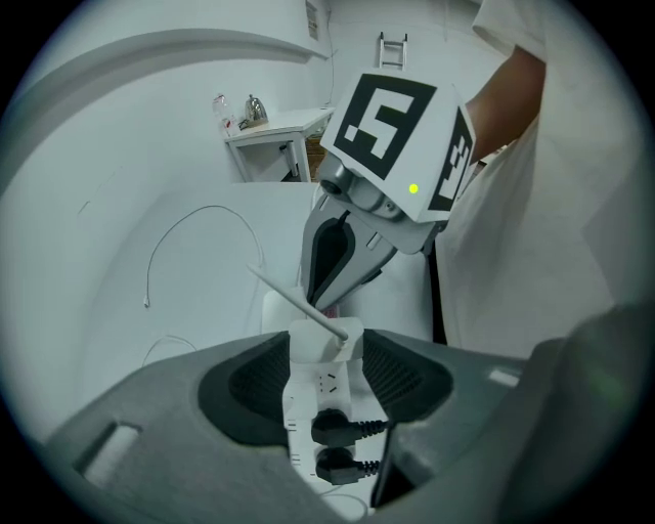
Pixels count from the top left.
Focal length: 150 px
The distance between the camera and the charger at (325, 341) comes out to 80 mm.
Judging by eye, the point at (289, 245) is 260 mm from the camera.
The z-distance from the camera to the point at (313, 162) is 1950 mm.
